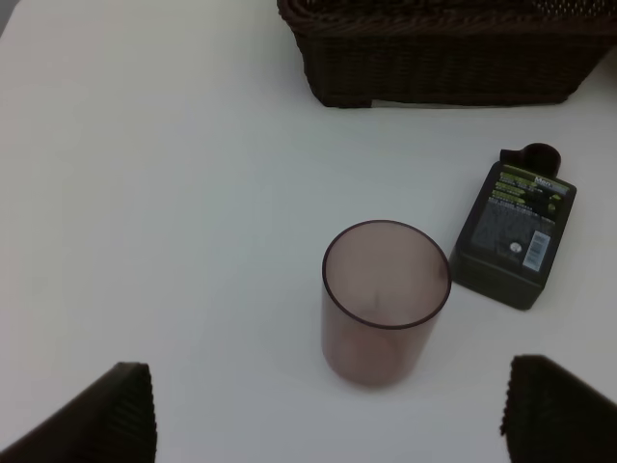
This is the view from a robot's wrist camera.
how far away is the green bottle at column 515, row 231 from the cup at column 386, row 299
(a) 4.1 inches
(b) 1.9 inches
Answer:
a
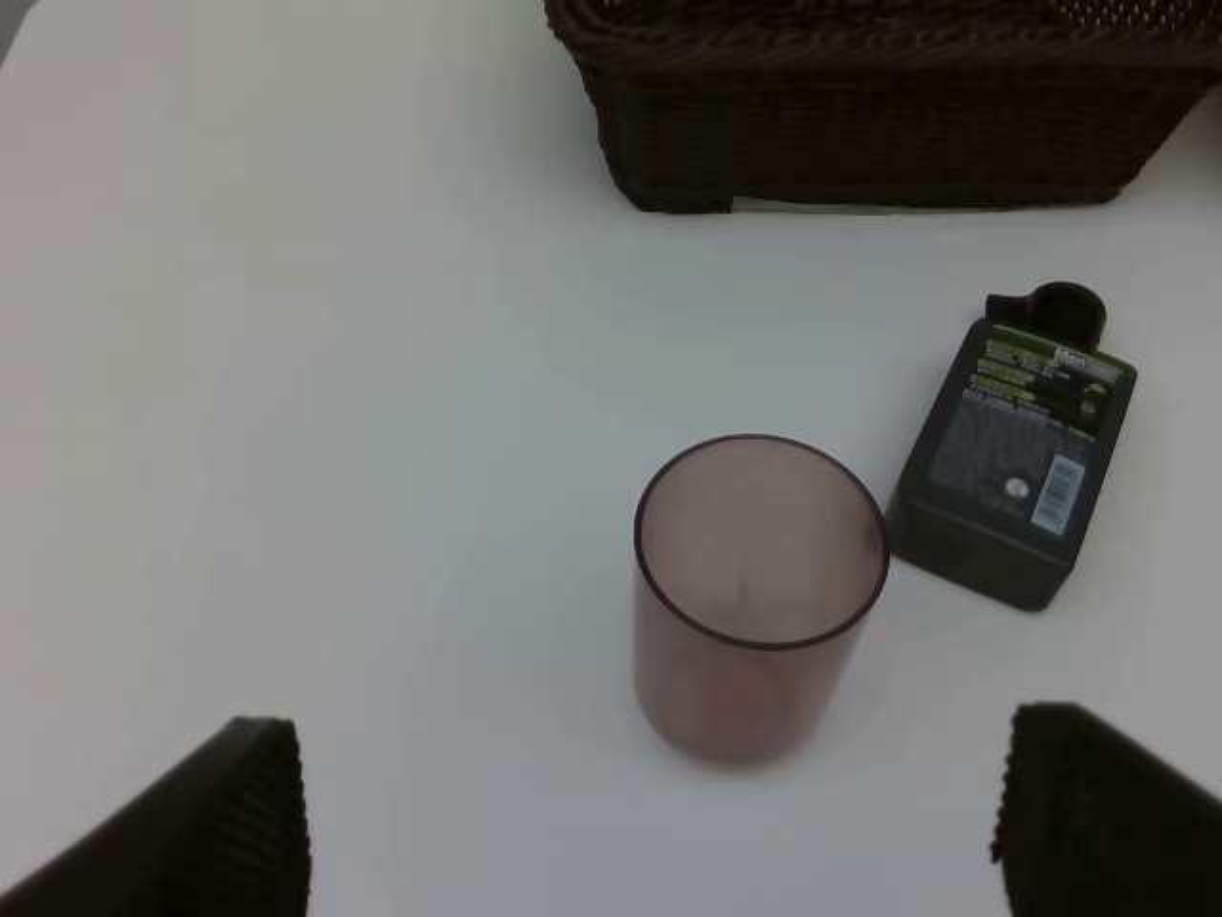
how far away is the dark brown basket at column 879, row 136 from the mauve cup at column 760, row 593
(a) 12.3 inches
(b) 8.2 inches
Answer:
b
